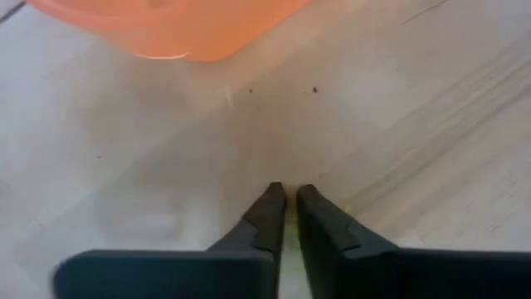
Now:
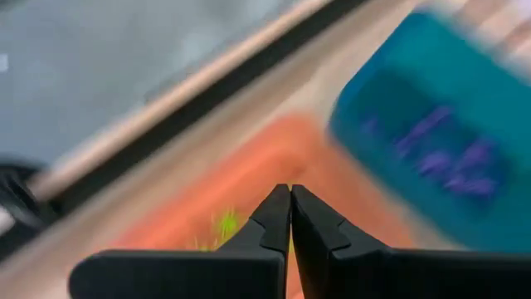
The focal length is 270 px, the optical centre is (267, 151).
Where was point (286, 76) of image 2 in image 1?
out of view
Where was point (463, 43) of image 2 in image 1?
out of view
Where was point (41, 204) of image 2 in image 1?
out of view
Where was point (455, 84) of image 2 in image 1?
out of view
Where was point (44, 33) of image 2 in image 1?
out of view
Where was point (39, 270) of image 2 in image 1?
out of view
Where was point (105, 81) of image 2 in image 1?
out of view
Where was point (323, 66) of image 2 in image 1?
out of view
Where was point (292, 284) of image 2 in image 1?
out of view
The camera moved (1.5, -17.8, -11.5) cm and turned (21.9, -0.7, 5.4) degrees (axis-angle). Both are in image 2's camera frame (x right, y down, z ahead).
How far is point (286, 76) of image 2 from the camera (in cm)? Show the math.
Same point in image 1: out of view, so can't triangulate
Depth by eye ≈ 26.4 cm
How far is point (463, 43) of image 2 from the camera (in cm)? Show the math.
Same point in image 1: out of view, so can't triangulate
Depth by eye ≈ 21.3 cm
